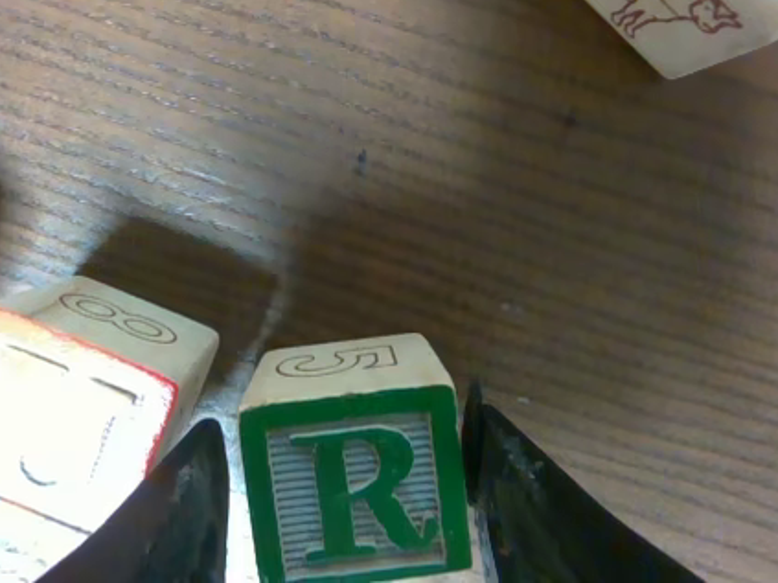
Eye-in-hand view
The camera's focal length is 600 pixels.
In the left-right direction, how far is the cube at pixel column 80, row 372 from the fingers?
Left: 3.4 cm.
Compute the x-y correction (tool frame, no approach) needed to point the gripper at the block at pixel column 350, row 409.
Right: 0.2 cm, up: 1.9 cm.
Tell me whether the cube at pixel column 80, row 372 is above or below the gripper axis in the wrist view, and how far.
Up: 2.2 cm.
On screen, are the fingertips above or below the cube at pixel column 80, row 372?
Below.
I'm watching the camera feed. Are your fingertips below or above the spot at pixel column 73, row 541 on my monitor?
Above.
